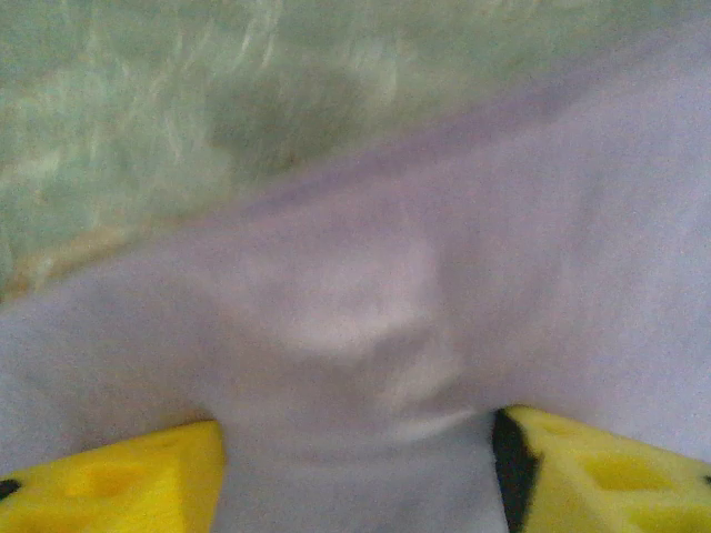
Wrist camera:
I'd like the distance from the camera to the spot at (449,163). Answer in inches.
3.6
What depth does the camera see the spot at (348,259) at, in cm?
9.5
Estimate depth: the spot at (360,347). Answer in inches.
4.0
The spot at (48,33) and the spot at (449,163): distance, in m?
0.077
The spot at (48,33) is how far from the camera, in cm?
7.5
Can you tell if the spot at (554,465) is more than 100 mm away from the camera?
Nope.
